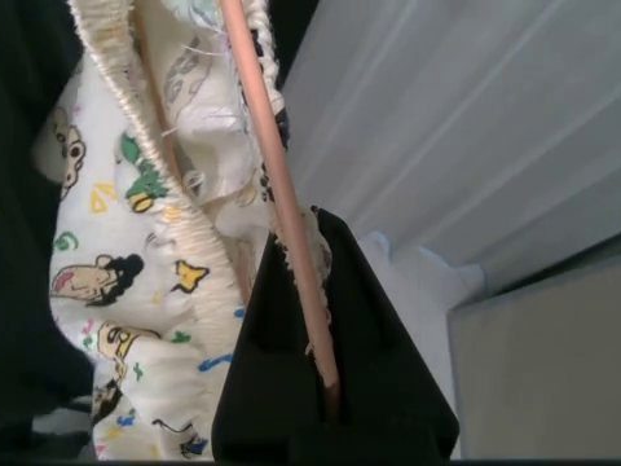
Prompt: Tell me: the spot at <541, 179> or the spot at <357, 44>, which is nearer the camera?
Response: spot at <357, 44>

Prompt: Determine whether the spot at <401, 62> is positioned at a distance of less than 40 centimeters from the camera. Write 1 for yes and 0 for no.
Response: 0

Prompt: Tell me how far it is between the spot at <339, 31> and the spot at <434, 136>. (in cm) No need to be exact.
Response: 32

Prompt: In terms of distance from the camera, by what margin does the spot at <434, 136> exceed the spot at <339, 31>? (in cm) No need to be exact.
Response: 17

